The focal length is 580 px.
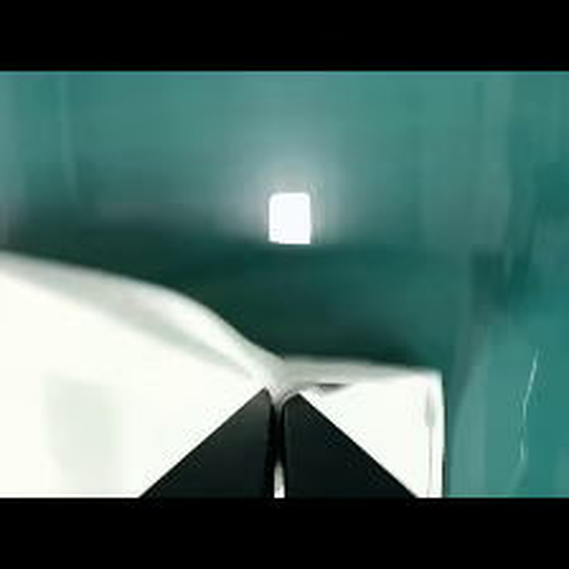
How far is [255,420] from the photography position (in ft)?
0.460

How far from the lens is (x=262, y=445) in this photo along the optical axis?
128mm

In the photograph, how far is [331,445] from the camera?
0.405 feet

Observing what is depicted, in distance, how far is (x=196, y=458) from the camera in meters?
0.118

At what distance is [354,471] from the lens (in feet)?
0.367

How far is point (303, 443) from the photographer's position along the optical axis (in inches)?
4.97

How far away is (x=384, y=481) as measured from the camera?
0.108m

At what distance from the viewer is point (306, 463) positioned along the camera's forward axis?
0.116m

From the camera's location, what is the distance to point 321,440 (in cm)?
12.7
